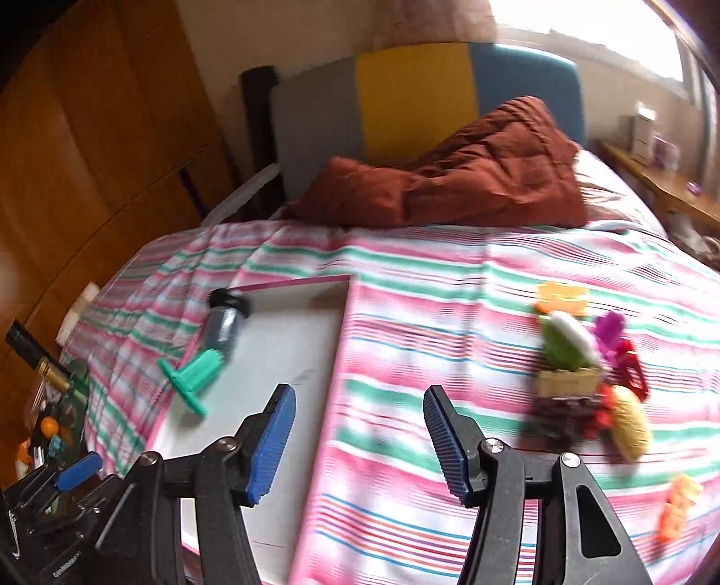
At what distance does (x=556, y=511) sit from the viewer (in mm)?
40

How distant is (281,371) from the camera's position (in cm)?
26.3

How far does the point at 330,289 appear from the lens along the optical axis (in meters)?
0.315

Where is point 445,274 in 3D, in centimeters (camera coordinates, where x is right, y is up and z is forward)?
(10.3, 2.3, 32.6)

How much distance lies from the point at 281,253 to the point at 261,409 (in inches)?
10.50

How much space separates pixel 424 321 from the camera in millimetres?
279

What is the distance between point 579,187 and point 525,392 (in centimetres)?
38.7

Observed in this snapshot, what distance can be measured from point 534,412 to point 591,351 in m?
0.072

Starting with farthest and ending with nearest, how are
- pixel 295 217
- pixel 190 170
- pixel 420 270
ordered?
1. pixel 190 170
2. pixel 295 217
3. pixel 420 270

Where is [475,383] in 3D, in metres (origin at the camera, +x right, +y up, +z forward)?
(0.100, -0.077, 0.217)

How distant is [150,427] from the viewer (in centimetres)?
24.0

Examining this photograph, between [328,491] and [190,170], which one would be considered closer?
[328,491]

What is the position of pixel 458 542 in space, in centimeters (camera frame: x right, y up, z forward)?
(6.9, -17.1, 12.6)

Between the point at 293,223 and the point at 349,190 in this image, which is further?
the point at 293,223

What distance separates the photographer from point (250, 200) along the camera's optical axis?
3.145 ft

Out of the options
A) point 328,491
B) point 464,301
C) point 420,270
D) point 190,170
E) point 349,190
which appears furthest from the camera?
point 190,170

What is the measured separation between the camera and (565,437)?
154 mm

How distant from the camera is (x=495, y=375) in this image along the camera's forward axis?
221 mm

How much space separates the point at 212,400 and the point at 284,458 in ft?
0.371

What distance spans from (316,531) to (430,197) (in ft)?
1.345

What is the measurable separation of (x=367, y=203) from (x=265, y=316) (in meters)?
0.216

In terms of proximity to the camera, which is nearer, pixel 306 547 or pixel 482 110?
pixel 306 547

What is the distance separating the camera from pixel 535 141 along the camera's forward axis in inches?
14.73
